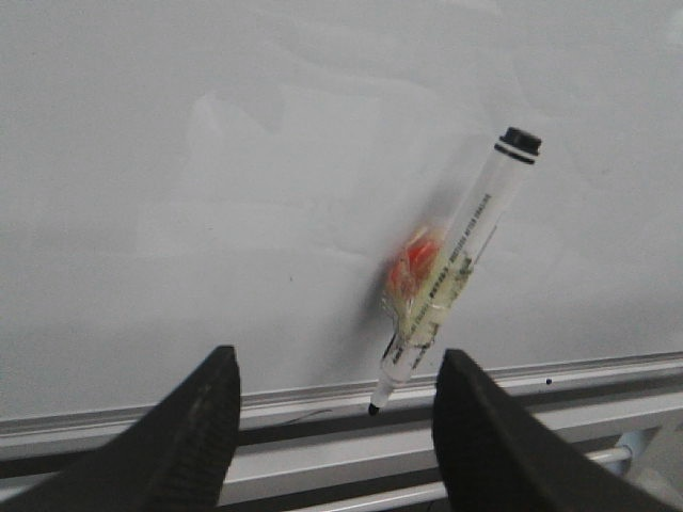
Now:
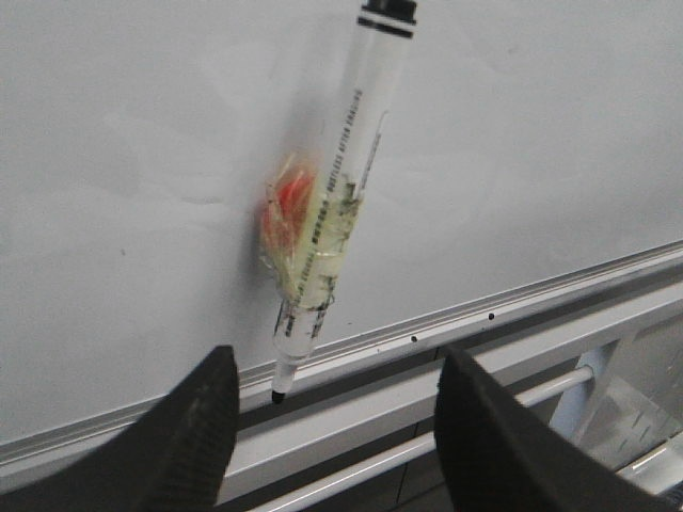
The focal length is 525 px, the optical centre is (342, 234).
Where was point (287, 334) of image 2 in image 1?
[394, 361]
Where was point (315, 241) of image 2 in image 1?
[431, 296]
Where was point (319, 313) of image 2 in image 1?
[422, 350]
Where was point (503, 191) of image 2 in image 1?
[579, 278]
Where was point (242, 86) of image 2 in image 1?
[407, 180]
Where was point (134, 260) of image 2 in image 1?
[304, 287]
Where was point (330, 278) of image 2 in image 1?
[436, 325]
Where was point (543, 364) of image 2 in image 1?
[587, 434]
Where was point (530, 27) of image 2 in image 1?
[623, 158]
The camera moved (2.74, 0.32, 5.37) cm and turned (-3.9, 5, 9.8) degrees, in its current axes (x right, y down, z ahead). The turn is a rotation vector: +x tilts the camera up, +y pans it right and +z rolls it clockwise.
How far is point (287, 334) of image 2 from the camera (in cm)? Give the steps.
Same point in image 1: (394, 361)
Lens distortion: small
With the camera's turn undone = (394, 361) rotated by (3.9, -5, -9.8) degrees = (365, 317)
Parallax in x = 365 - 287 = 78 px
Pixels from centre = 365 - 342 = 23 px
Depth = (focal length * move right - pixels from centre * move ahead) / parallax = (525 * 2.74 - 23 * 5.37) / 78 = (1438.5 - 123.51) / 78 = 1314.99 / 78 = 16.9 cm
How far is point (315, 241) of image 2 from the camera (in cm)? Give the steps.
Same point in image 1: (431, 296)
Lens distortion: small
With the camera's turn undone = (431, 296) rotated by (3.9, -5, -9.8) degrees = (390, 248)
Parallax in x = 390 - 315 = 75 px
Pixels from centre = 390 - 342 = 48 px
Depth = (focal length * move right - pixels from centre * move ahead) / parallax = (525 * 2.74 - 48 * 5.37) / 75 = (1438.5 - 257.76) / 75 = 1180.74 / 75 = 15.7 cm
